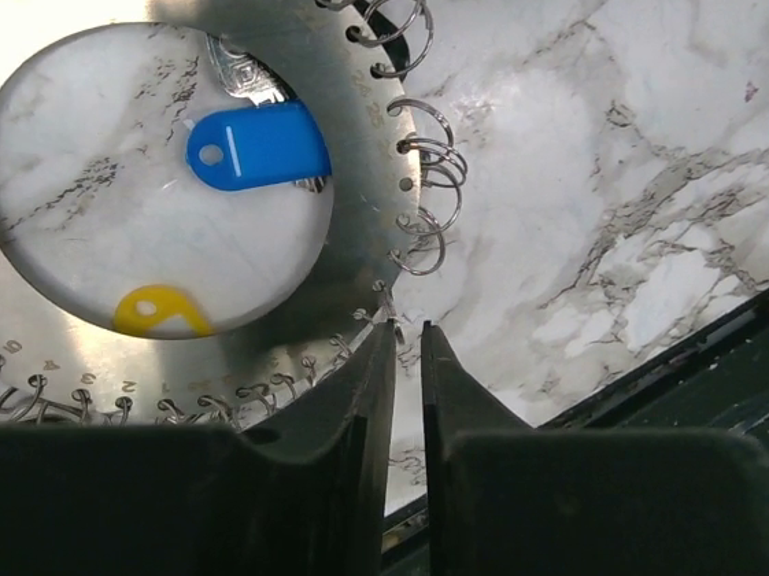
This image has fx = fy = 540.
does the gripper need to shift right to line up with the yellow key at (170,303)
no

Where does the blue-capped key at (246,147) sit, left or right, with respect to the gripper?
left

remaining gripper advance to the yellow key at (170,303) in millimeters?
14 mm

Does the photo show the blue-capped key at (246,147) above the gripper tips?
yes

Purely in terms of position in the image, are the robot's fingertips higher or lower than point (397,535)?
higher

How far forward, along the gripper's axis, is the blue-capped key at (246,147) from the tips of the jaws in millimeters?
39 mm

